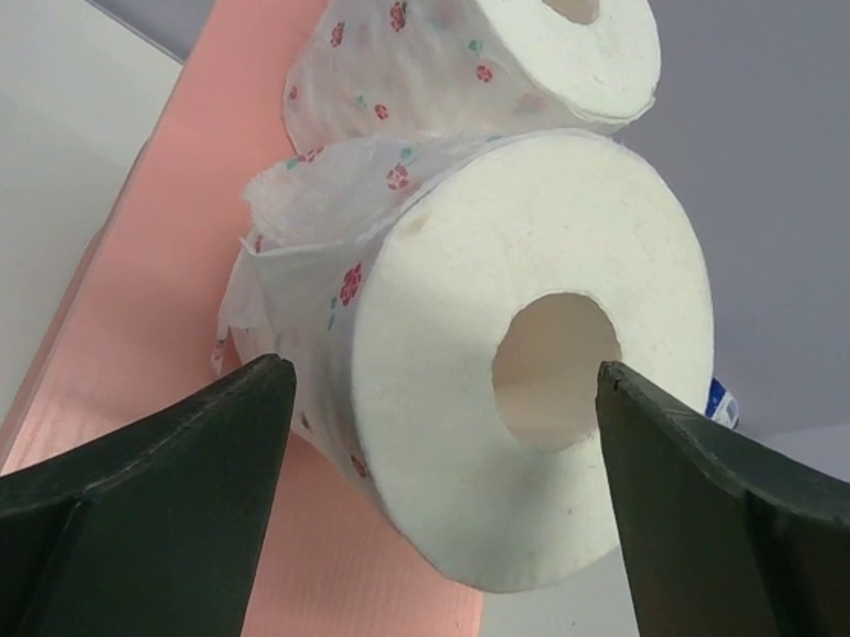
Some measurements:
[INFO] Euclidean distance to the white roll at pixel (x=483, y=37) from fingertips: 10.7 cm
